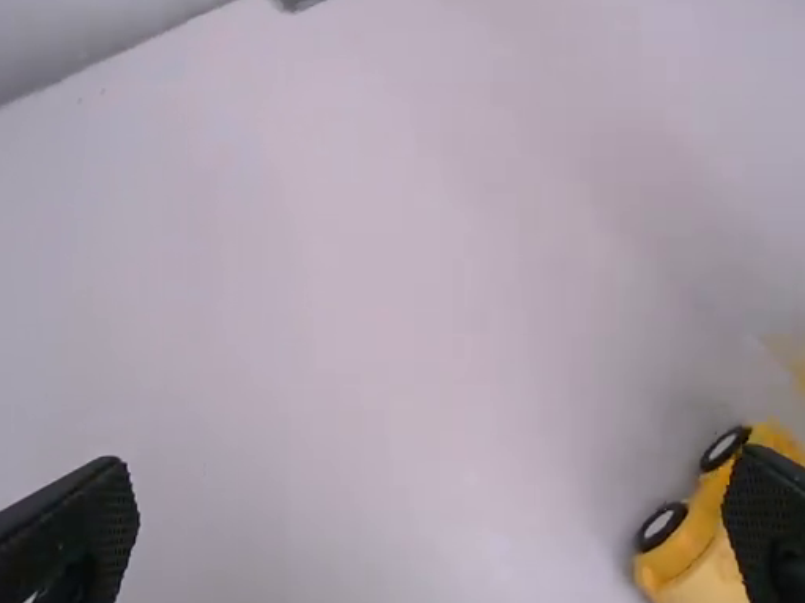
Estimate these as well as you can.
you're the gripper. is the yellow car less than 3.9in from your fingertips?
No.
